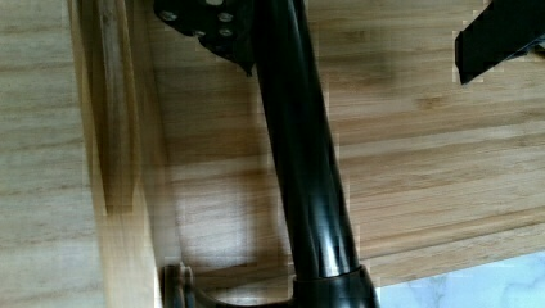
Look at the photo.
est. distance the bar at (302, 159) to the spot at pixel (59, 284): 5.0in
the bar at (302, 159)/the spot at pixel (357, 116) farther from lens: The spot at pixel (357, 116)
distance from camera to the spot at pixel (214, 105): 8.1in
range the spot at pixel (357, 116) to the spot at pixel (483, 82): 3.4in
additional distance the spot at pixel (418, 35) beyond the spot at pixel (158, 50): 1.3in
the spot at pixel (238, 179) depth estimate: 7.9in
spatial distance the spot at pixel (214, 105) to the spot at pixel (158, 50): 1.6in
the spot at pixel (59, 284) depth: 7.0in
